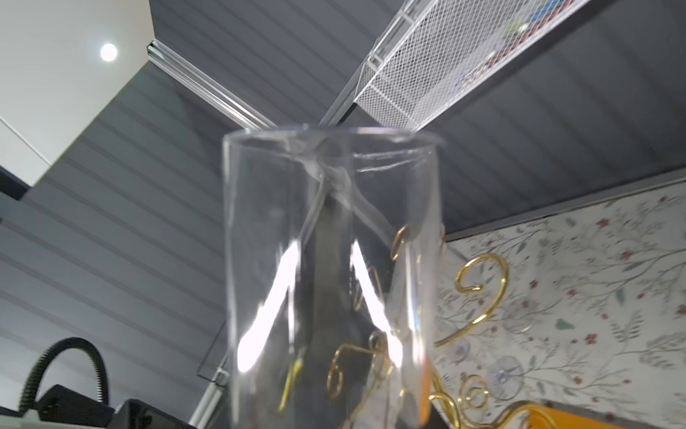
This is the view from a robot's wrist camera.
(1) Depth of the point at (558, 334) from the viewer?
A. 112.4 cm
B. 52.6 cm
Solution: B. 52.6 cm
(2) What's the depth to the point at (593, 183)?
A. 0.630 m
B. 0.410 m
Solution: A. 0.630 m
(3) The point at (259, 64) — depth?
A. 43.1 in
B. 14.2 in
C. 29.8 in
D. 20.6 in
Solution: C. 29.8 in
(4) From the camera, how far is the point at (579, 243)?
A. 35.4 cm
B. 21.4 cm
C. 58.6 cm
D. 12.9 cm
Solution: C. 58.6 cm
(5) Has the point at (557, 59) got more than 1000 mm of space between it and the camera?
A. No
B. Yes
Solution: A. No
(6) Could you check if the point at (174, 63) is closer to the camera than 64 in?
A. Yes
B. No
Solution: A. Yes
